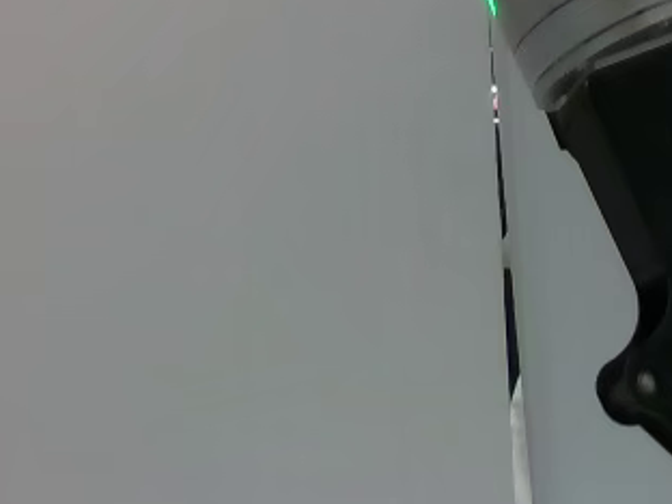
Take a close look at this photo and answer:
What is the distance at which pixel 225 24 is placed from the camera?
0.900m

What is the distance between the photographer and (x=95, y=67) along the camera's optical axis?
862 millimetres

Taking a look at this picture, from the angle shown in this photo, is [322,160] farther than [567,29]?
Yes

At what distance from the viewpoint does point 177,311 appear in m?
0.870

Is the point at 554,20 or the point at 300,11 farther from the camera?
the point at 300,11

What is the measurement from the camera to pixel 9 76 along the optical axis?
841 mm

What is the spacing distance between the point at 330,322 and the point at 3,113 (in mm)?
250

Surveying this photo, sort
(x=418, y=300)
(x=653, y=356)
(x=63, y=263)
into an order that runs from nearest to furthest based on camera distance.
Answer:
(x=653, y=356), (x=63, y=263), (x=418, y=300)

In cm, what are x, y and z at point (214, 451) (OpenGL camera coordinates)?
(-8.0, -13.2, -87.1)

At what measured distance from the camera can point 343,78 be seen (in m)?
0.932

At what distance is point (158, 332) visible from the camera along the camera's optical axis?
0.863 m

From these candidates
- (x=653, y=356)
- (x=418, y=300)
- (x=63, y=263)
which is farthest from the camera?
(x=418, y=300)

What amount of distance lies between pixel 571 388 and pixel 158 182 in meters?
0.325

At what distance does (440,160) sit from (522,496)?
26.0 cm

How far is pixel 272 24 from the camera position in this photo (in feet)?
2.999

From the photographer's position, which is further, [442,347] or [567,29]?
[442,347]

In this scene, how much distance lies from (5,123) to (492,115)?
35.0 centimetres

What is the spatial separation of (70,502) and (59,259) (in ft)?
0.499

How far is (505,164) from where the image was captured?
986mm

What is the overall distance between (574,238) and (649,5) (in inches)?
24.06

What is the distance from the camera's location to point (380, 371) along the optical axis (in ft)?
3.034

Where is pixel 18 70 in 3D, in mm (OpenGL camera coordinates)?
(-194, 111, -844)

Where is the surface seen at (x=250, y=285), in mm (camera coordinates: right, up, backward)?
(-57, -23, -891)
